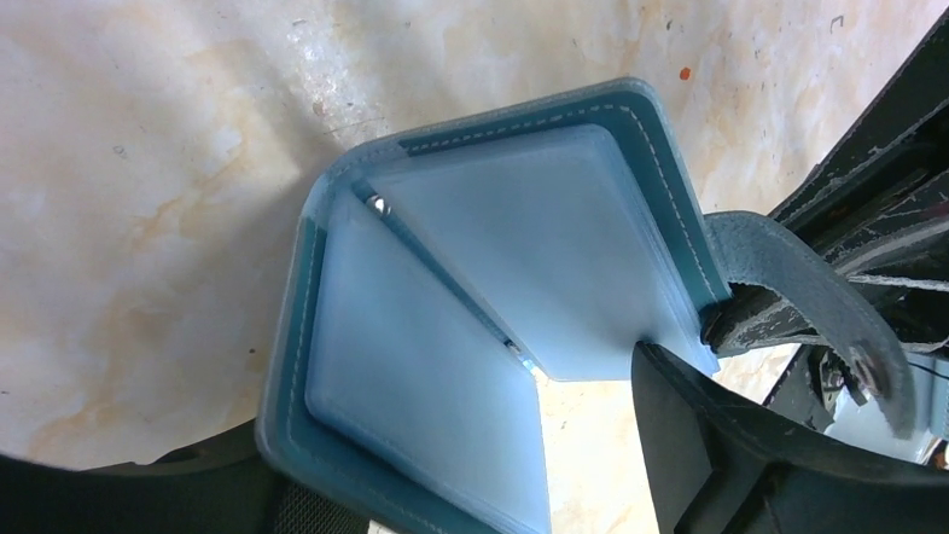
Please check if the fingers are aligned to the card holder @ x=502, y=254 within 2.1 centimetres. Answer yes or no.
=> no
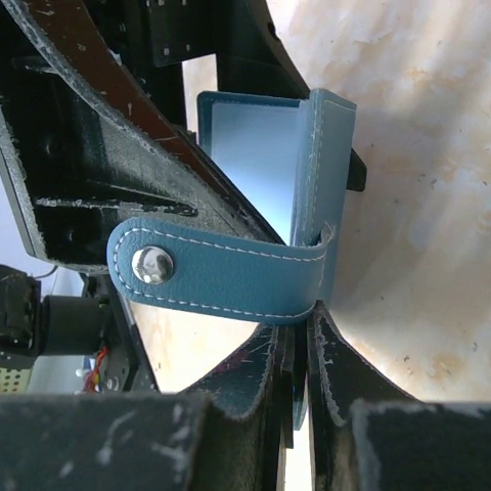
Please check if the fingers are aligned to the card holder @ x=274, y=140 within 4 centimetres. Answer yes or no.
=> yes
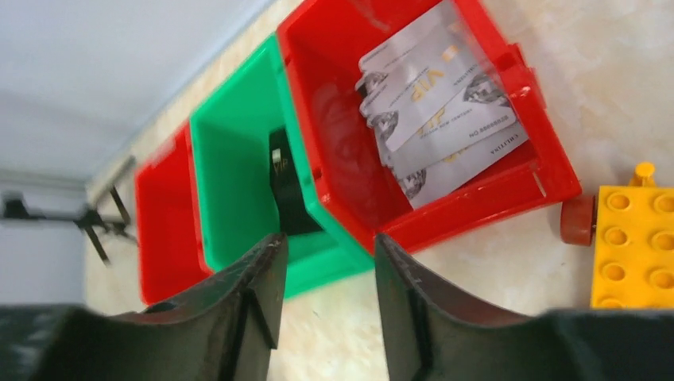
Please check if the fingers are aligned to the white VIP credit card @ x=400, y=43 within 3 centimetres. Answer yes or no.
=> no
